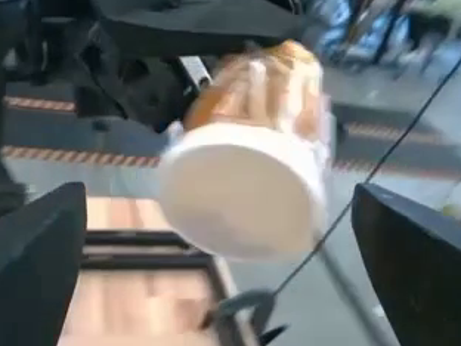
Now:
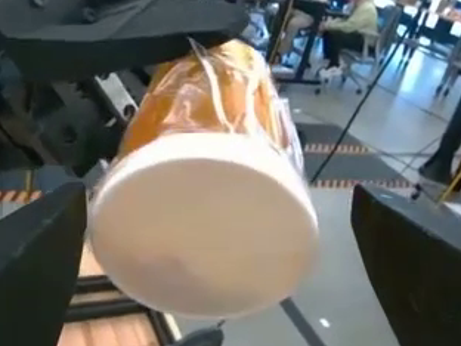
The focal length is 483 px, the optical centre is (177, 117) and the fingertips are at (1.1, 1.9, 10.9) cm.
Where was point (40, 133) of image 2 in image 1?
[128, 95]
